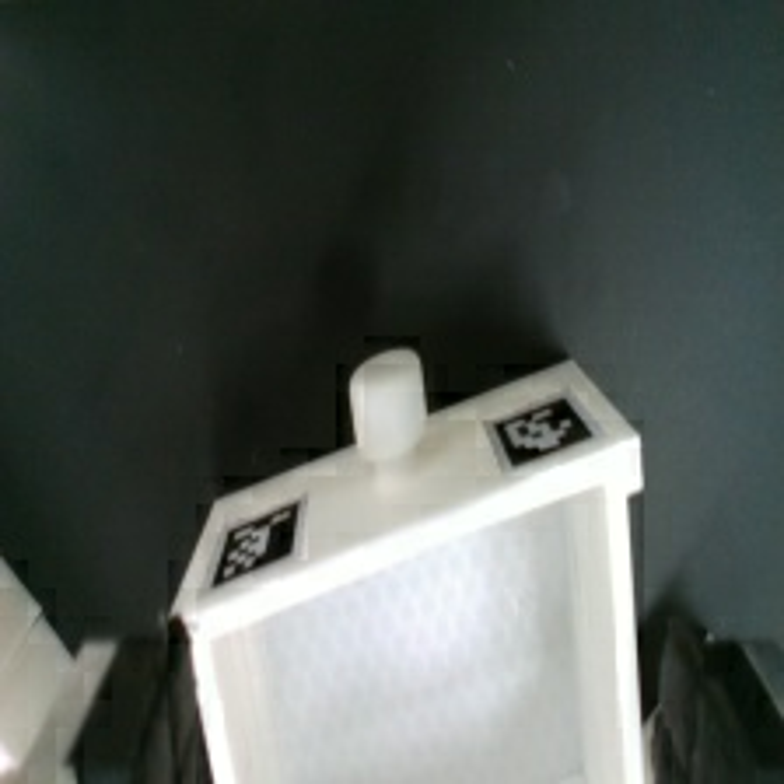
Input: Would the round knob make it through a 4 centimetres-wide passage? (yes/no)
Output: yes
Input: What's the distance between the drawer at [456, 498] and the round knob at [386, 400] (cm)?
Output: 2.2 centimetres
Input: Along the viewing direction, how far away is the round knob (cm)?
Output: 13.5 centimetres
